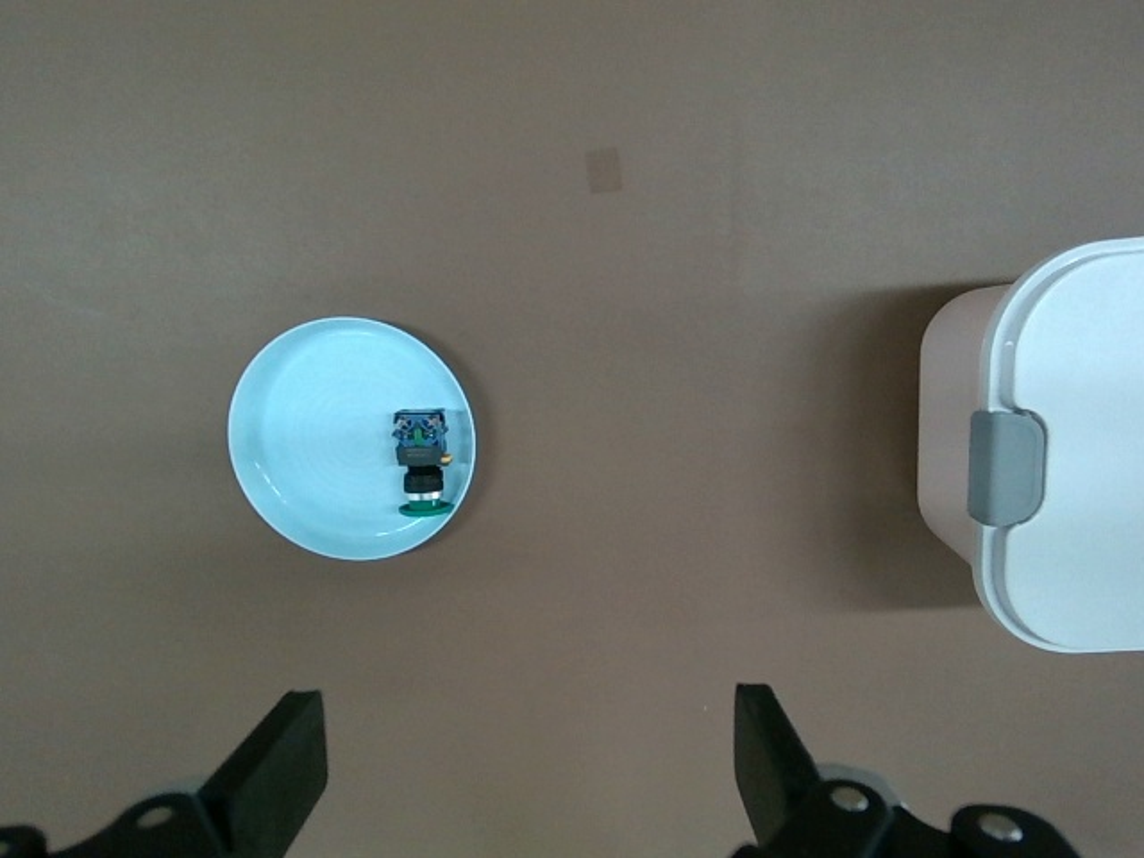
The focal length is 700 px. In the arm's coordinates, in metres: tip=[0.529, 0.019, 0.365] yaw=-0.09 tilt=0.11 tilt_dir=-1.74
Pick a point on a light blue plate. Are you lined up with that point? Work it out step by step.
Light blue plate: at (319, 394)
Going straight down, the gripper lands at: (568, 421)
Gap right in the image ≈ -0.189 m
Gap up in the image ≈ 0.024 m
Image right, in the arm's axes = (cos(yaw), sin(yaw)) = (cos(-0.09), sin(-0.09)) = (0.996, -0.090)
Image up, in the arm's axes = (-sin(yaw), cos(yaw)) = (0.090, 0.996)
Move = gap right × image right + gap up × image up = -0.189 × (0.996, -0.090) + 0.024 × (0.090, 0.996) = (-0.186, 0.041) m
New position = tip + move = (0.529, 0.019) + (-0.186, 0.041) = (0.343, 0.060) m
Distance to move = √((-0.186)² + 0.041²) = 0.190 m
Lined up (within 0.02 m)? 0.190 ≥ 0.02, so no
